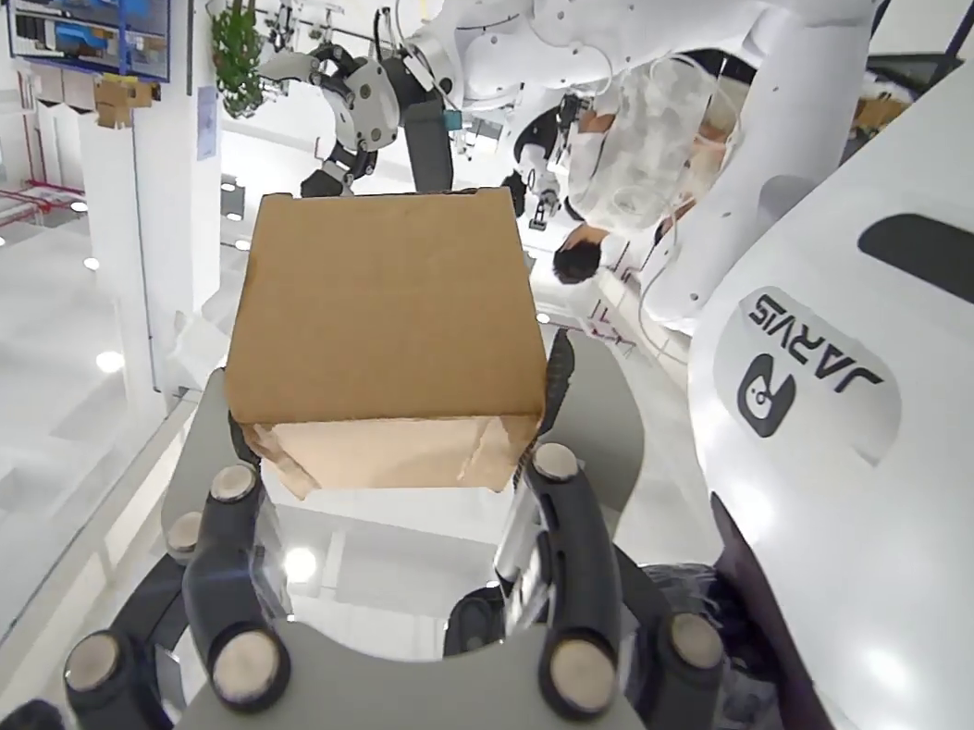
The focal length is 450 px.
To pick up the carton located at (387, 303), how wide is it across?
2.9 inches
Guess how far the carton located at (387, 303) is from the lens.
4.3 inches
